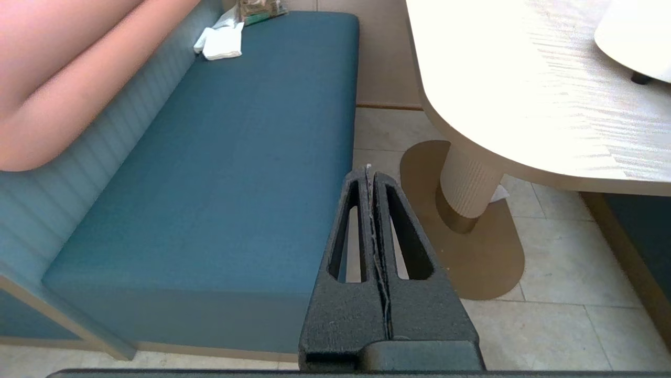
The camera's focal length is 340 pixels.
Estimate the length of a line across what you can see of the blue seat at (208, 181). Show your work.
Physical size ≈ 105.5 cm
Opposite edges: (159, 351), (254, 25)
Size in the image = sqrt((254 - 159)^2 + (351 - 25)^2) = 340 px
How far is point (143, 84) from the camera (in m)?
0.818
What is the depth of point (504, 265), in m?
1.111
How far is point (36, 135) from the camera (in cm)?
50.8
